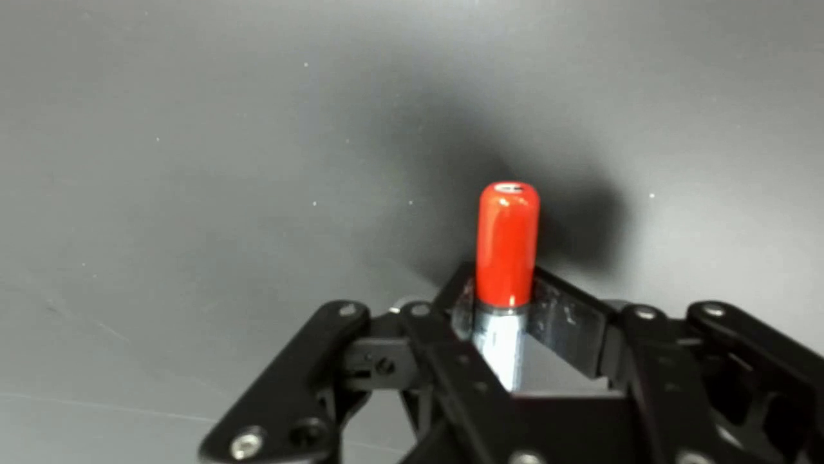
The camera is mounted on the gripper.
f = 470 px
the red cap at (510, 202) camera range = 13.9 centimetres
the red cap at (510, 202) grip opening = 1.8 centimetres
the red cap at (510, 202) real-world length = 3.9 centimetres
